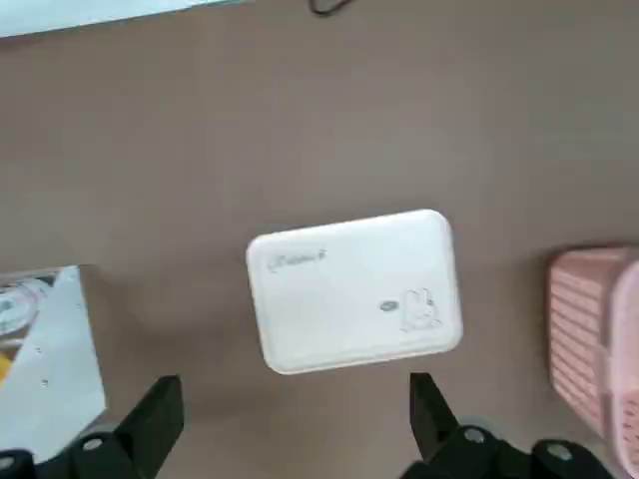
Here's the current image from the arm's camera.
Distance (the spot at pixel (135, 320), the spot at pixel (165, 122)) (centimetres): 31.0
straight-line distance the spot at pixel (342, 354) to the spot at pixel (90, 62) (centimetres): 58.2
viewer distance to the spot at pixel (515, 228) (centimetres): 58.2
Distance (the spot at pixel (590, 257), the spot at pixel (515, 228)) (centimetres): 10.8
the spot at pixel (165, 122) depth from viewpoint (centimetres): 57.5
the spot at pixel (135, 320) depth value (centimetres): 60.4
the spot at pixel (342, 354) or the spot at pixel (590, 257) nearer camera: spot at pixel (590, 257)
